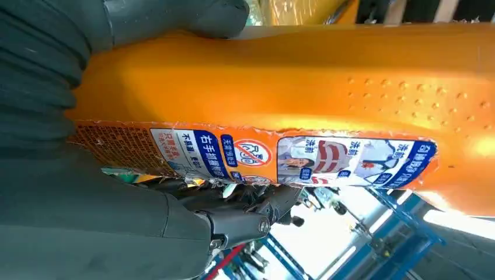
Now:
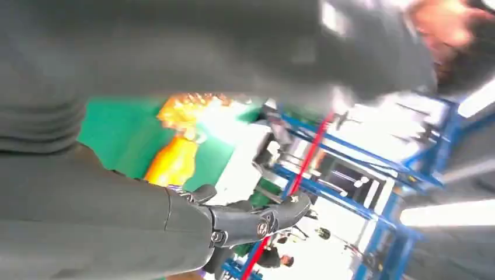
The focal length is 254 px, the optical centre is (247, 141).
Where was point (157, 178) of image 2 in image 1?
hidden
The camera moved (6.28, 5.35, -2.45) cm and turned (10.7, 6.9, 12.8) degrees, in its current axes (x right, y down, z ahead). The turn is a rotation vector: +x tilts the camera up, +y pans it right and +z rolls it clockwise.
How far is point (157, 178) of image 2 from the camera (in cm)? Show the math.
In image 1: hidden, so can't triangulate
Estimated depth ≈ 44.0 cm
